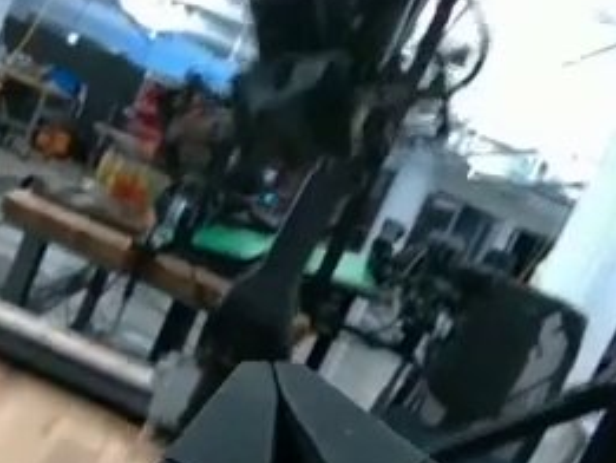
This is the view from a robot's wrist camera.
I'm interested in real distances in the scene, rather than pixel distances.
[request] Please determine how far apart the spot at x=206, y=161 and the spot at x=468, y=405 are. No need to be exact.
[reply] 2.5 meters.
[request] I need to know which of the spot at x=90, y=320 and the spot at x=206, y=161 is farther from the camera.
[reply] The spot at x=90, y=320.
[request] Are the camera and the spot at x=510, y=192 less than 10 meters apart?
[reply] Yes.
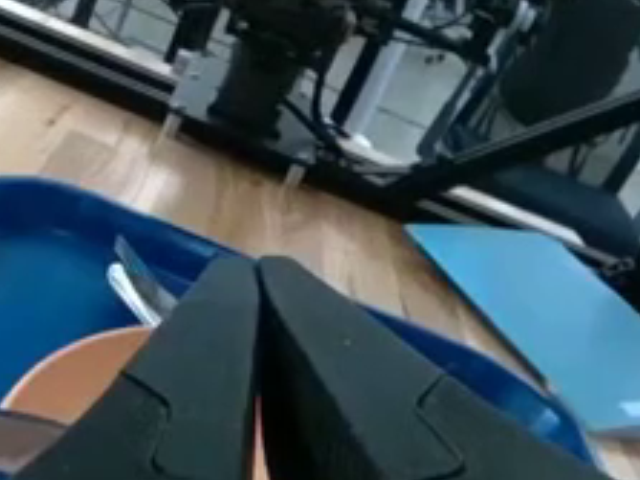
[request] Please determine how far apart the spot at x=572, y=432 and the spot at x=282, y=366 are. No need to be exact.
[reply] 0.5 meters.
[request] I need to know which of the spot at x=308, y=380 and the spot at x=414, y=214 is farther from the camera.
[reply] The spot at x=414, y=214.
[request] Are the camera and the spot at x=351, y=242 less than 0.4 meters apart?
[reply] No.
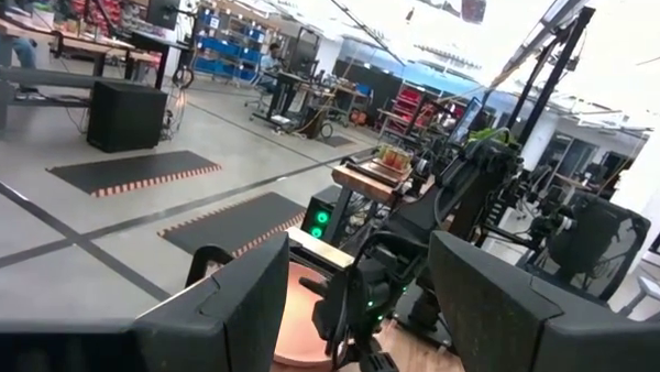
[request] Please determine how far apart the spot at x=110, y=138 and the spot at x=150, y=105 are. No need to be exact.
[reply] 0.5 meters.
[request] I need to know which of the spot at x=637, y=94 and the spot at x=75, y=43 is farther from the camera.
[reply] The spot at x=637, y=94.
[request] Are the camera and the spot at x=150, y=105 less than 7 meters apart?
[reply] Yes.
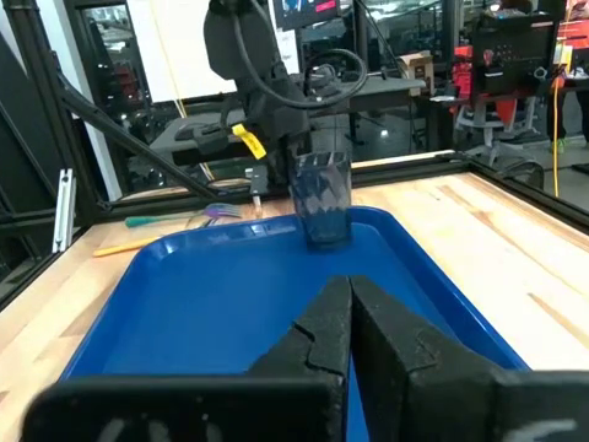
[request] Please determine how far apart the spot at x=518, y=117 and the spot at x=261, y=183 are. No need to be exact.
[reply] 2.5 meters.
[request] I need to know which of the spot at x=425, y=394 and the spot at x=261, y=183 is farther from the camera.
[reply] The spot at x=261, y=183.
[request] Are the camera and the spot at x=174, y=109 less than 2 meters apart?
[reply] No.
